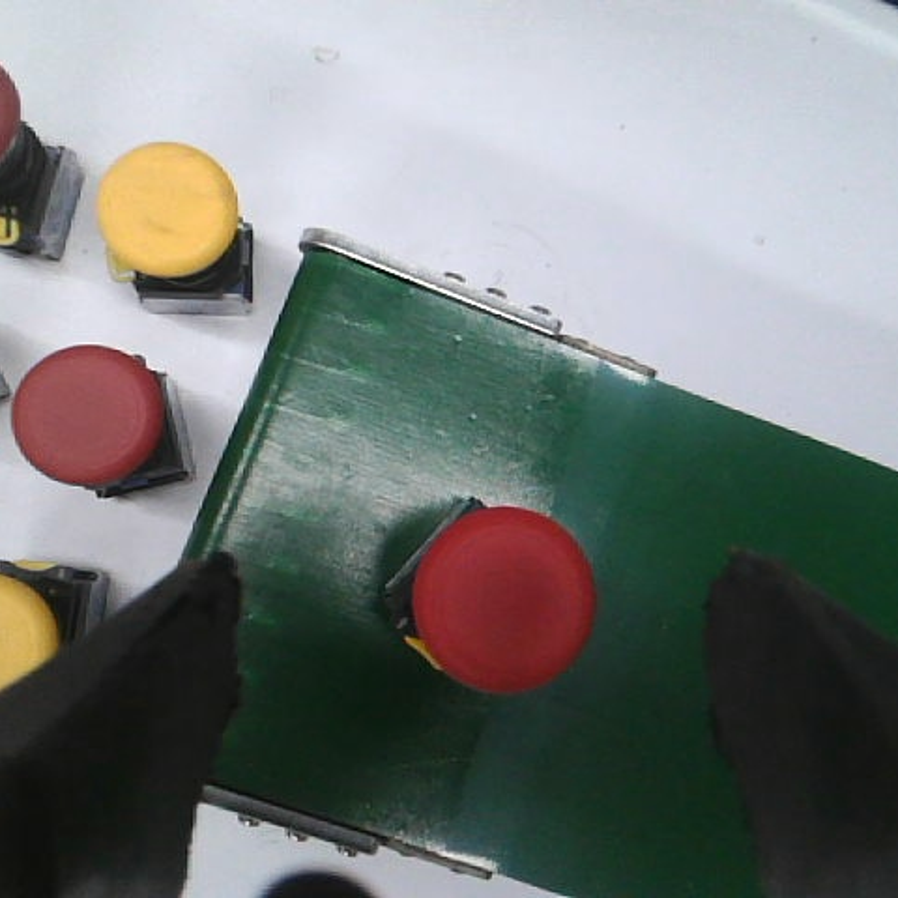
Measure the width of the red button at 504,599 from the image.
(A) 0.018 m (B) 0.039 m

B

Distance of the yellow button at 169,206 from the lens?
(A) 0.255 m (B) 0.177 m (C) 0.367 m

A

